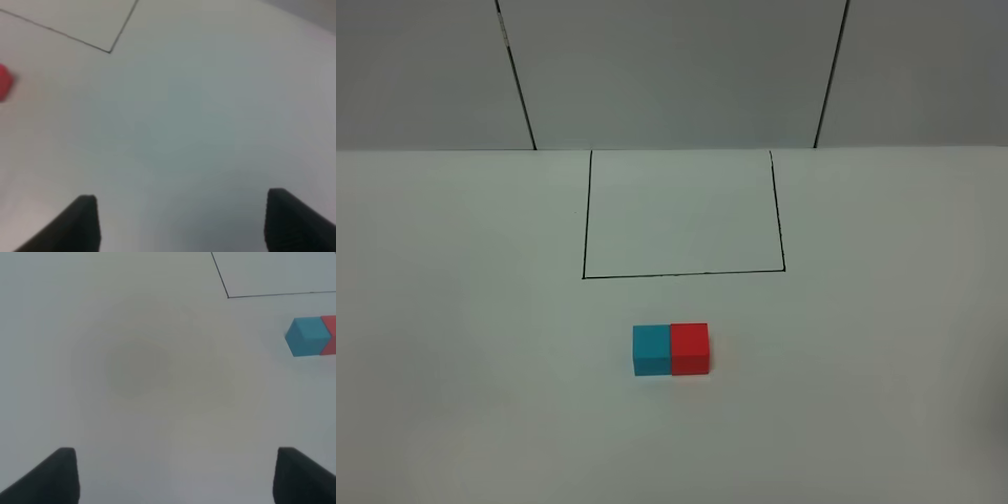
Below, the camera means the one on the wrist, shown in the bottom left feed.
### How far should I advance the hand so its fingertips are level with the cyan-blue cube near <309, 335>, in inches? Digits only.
12.7

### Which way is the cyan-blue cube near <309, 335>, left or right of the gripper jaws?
right

